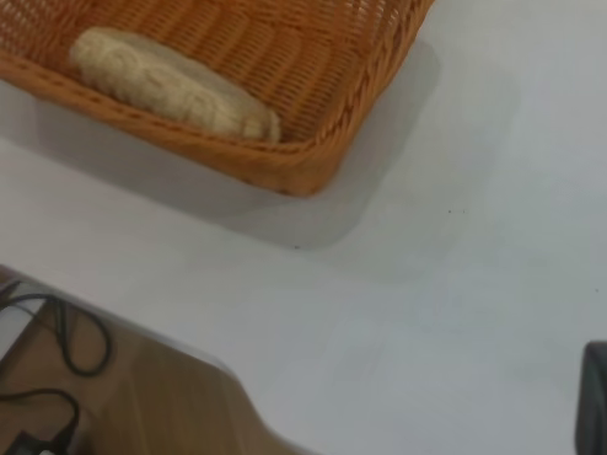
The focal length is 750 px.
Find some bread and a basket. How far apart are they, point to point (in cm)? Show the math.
Bread: pixel (129, 68), depth ≈ 45.8 cm
Basket: pixel (301, 4), depth ≈ 54.4 cm
Offset across the image ≈ 11.4 cm
Depth offset = 54.4 - 45.8 = 8.6 cm
Total distance = sqrt(offset across the image^2 + depth offset^2) = sqrt(11.4^2 + 8.6^2) = 14.3 cm
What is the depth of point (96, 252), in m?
0.466
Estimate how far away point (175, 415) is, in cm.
139.9
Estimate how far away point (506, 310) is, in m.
0.453
